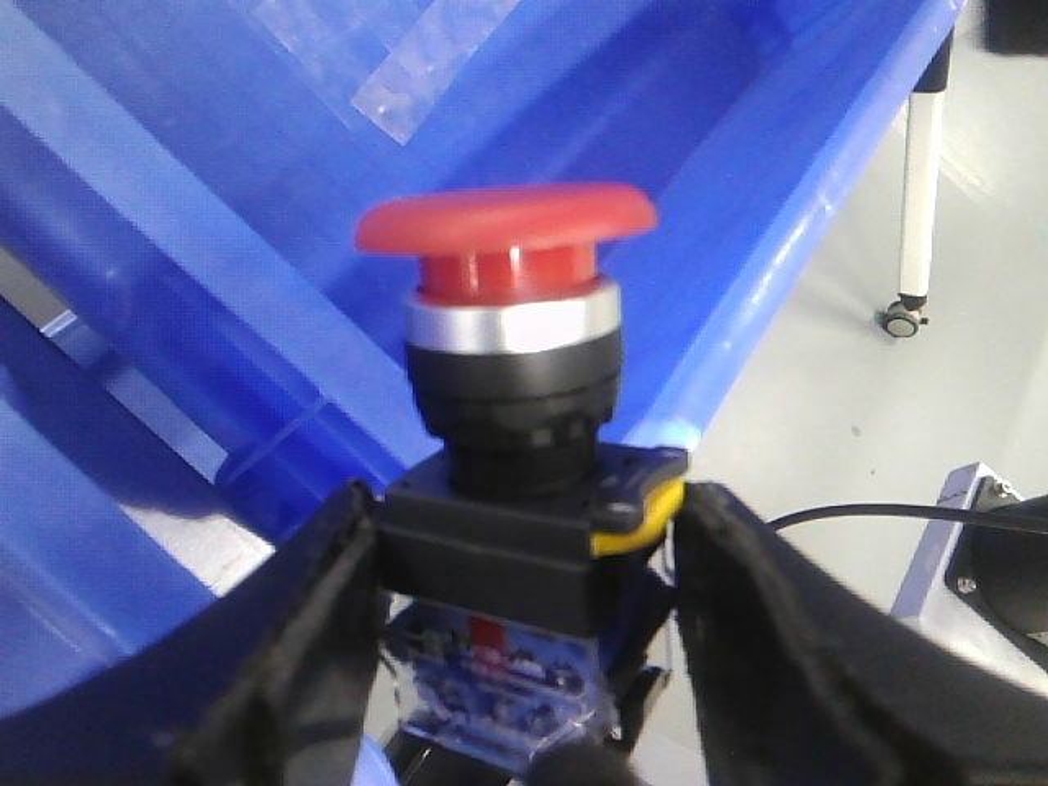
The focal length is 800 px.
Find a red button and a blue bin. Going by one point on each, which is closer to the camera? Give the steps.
Red button: at (496, 246), depth ≈ 9.6 cm
Blue bin: at (198, 148), depth ≈ 31.3 cm
Depths: 9.6 < 31.3
Answer: red button
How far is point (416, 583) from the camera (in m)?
0.11
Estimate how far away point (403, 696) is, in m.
0.12
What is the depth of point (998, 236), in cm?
166.4
